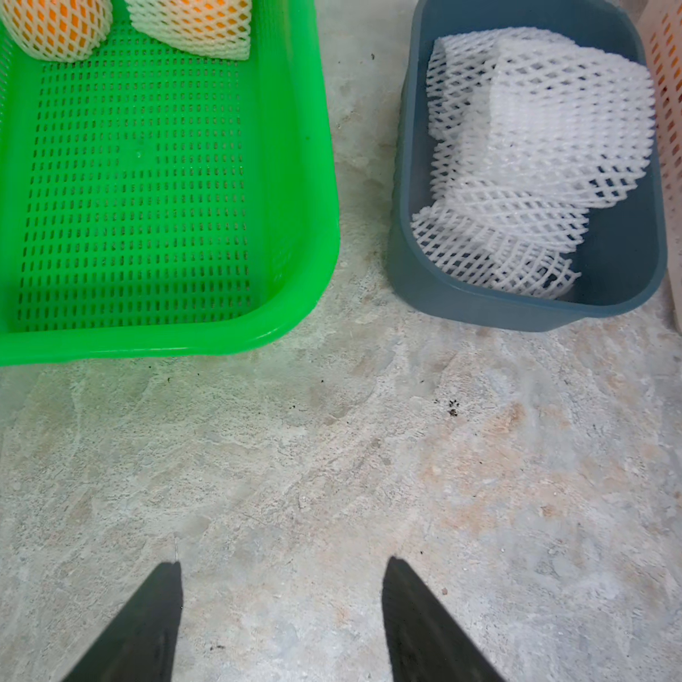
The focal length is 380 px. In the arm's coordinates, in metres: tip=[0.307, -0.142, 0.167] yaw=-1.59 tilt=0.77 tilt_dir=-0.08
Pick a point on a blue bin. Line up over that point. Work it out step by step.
Blue bin: at (618, 259)
Going straight down, the gripper lands at: (272, 515)
Error right in the image ~ 0.226 m
Error up in the image ~ 0.148 m
Image right, in the arm's axes = (cos(yaw), sin(yaw)) = (cos(-1.59), sin(-1.59)) = (-0.019, -1.000)
Image up, in the arm's axes = (-sin(yaw), cos(yaw)) = (1.000, -0.019)
Move = error right * image right + error up * image up = 0.226 * (-0.019, -1.000) + 0.148 * (1.000, -0.019) = (0.144, -0.229) m
New position = tip + move = (0.307, -0.142) + (0.144, -0.229) = (0.451, -0.371) m
Length of the move = sqrt(0.144**2 + (-0.229)**2) = 0.271 m
Lined up before the move (within 0.02 m)? 0.271 >= 0.02, so no
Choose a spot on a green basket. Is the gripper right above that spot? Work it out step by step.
Green basket: at (38, 211)
Going straight down, the gripper lands at: (272, 515)
Error right in the image ~ -0.179 m
Error up in the image ~ 0.205 m
Image right, in the arm's axes = (cos(yaw), sin(yaw)) = (cos(-1.59), sin(-1.59)) = (-0.019, -1.000)
Image up, in the arm's axes = (-sin(yaw), cos(yaw)) = (1.000, -0.019)
Move = error right * image right + error up * image up = -0.179 * (-0.019, -1.000) + 0.205 * (1.000, -0.019) = (0.208, 0.175) m
New position = tip + move = (0.307, -0.142) + (0.208, 0.175) = (0.515, 0.033) m
Length of the move = sqrt(0.208**2 + 0.175**2) = 0.272 m
Lined up (within 0.02 m)? 0.272 >= 0.02, so no
